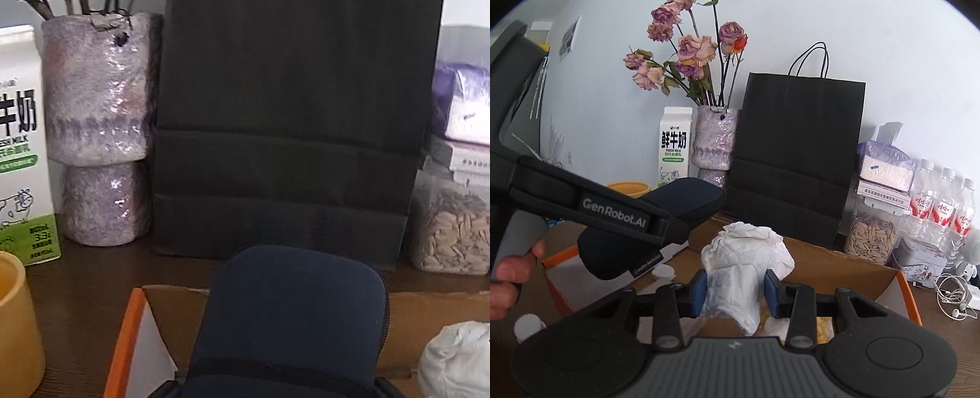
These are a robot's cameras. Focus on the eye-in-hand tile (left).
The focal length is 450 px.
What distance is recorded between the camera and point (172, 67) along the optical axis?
41.0 centimetres

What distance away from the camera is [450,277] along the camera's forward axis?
451 mm

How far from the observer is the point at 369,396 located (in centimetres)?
11.9

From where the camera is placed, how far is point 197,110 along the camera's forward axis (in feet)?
1.386

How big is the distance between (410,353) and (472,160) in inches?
7.47

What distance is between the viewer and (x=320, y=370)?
0.398ft

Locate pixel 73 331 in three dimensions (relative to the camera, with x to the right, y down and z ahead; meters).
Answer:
(-0.139, 0.101, 0.331)

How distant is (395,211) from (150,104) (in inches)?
10.44

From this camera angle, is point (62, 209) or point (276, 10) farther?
point (62, 209)

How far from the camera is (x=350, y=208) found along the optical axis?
1.445 feet

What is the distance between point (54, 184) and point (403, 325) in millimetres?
382

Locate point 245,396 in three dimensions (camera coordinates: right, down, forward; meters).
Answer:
(0.000, 0.055, 0.117)

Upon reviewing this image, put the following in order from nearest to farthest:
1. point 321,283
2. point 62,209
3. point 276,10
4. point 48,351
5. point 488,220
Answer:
point 321,283 → point 48,351 → point 276,10 → point 488,220 → point 62,209

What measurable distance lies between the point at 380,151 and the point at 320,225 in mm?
96

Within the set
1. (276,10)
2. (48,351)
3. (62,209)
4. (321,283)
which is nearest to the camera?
(321,283)

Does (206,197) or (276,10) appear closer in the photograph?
(276,10)

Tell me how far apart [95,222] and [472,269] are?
414 millimetres

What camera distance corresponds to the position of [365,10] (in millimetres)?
384

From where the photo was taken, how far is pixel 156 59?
1.398ft

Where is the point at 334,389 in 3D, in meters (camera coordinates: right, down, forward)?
(0.025, 0.054, 0.118)

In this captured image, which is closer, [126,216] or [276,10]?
[276,10]

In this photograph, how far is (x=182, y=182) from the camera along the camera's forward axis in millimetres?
443

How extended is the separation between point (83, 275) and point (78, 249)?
0.059 m
